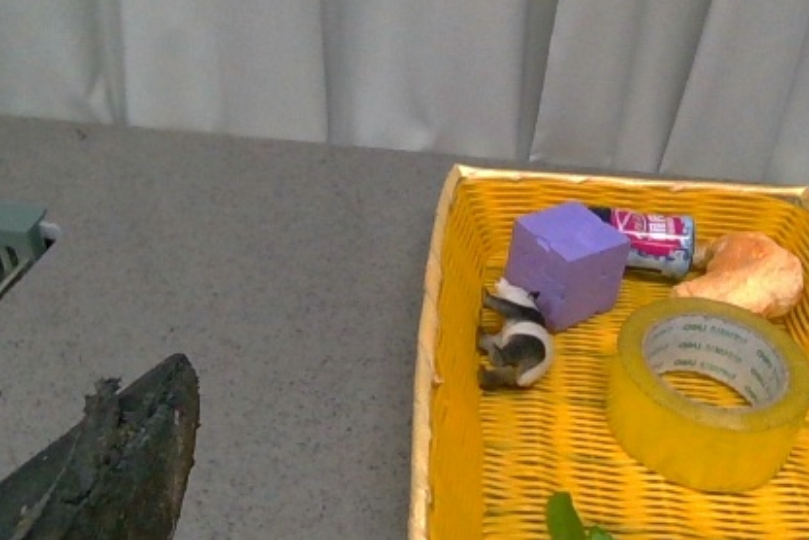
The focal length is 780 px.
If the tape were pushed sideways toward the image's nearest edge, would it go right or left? right
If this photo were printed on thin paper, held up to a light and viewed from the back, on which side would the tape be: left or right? left
